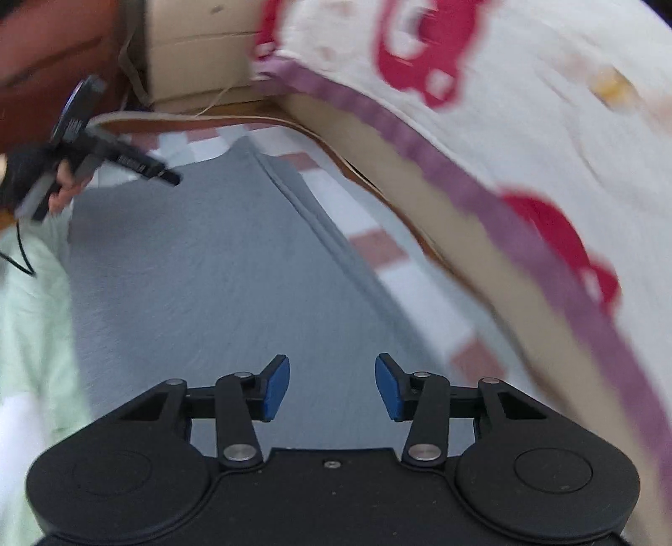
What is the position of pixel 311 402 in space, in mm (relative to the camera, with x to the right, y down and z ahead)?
(-14, 107, 280)

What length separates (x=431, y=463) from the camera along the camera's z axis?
5.2cm

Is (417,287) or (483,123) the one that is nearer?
(483,123)

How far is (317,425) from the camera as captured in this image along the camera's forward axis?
0.266 m

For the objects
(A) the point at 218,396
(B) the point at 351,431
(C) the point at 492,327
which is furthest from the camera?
(C) the point at 492,327

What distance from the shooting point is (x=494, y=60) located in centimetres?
24.2

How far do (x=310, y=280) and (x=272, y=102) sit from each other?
0.611m

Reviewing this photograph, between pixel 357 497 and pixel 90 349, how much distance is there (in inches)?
12.50

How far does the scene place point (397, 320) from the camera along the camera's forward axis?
13.69 inches

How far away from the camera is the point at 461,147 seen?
1.081 ft

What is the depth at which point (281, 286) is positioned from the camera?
1.153ft

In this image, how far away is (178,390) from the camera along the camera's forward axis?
82 millimetres

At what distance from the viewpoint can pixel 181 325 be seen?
286 mm

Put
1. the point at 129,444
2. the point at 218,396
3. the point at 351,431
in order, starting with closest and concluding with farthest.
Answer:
the point at 129,444
the point at 218,396
the point at 351,431

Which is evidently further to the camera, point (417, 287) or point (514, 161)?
point (417, 287)

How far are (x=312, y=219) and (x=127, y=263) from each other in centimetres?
25.8

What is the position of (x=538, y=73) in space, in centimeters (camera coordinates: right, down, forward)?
(21.7, -22.1, 20.8)

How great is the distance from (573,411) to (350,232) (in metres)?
0.391

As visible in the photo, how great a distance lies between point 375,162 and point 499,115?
9.28 inches

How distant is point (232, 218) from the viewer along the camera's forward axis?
1.337 feet

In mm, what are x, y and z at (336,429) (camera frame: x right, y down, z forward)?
(9, 128, 266)

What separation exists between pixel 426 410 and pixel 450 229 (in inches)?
14.42

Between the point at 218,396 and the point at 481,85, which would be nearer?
the point at 218,396
